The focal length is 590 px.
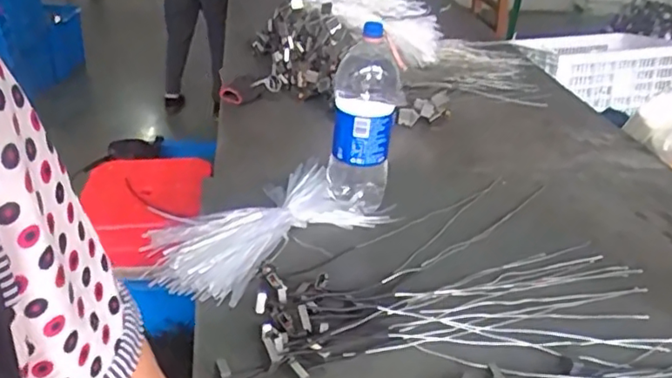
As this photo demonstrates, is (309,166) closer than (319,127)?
Yes

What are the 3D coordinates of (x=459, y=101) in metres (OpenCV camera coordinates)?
(0.351, -0.249, 1.676)

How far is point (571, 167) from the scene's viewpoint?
1236mm

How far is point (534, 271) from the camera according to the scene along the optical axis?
92.2 centimetres

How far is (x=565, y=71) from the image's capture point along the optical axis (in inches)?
84.41

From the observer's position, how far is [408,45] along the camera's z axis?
171.9 cm

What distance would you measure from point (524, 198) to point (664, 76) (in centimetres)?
119.5

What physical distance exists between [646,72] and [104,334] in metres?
2.245

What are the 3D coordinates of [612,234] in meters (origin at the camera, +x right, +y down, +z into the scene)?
(0.499, 0.082, 1.062)

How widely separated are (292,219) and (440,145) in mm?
544

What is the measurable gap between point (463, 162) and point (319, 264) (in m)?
0.533

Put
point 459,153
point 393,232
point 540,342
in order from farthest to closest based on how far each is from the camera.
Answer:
1. point 459,153
2. point 393,232
3. point 540,342

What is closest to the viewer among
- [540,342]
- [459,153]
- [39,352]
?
[39,352]

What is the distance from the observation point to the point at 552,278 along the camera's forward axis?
0.914m

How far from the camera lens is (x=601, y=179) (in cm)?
121.6

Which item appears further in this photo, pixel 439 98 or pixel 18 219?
pixel 439 98

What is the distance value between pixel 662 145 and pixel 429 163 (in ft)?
1.777

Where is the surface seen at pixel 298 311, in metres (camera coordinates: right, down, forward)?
(-0.049, 0.158, 0.761)

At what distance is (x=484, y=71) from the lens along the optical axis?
186.2 cm

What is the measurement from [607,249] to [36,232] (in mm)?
980

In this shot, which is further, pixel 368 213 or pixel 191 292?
pixel 368 213

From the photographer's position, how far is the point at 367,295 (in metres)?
0.817

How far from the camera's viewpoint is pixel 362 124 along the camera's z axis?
0.960 m
